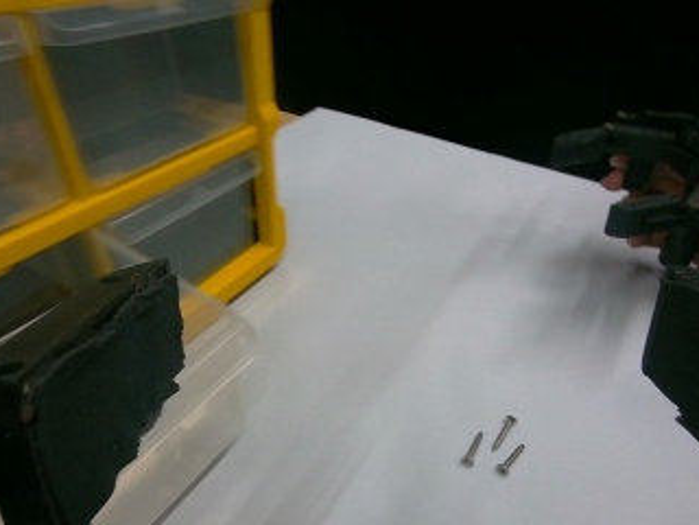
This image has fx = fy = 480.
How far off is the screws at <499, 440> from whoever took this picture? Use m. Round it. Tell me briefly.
Somewhere near 0.27 m.

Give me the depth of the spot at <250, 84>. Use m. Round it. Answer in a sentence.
It's roughly 0.30 m from the lens.

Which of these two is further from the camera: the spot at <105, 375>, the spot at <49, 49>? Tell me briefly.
Probably the spot at <49, 49>.

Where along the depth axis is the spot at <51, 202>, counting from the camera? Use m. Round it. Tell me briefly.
Roughly 0.23 m from the viewpoint.

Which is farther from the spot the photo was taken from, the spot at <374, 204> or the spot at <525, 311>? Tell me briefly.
Probably the spot at <374, 204>.

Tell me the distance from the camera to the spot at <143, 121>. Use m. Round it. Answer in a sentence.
The depth is 0.25 m.

